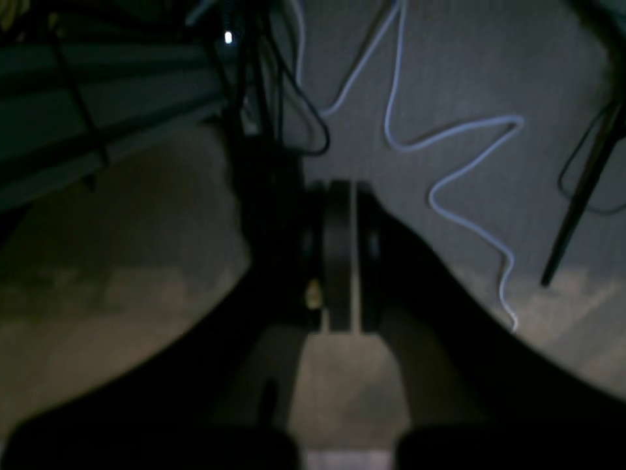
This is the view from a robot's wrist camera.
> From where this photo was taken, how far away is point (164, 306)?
It's roughly 769 mm from the lens.
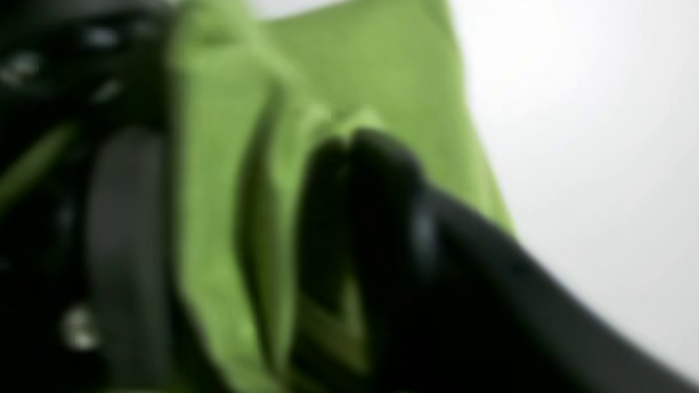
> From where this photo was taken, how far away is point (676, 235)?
It's roughly 164 mm from the lens.
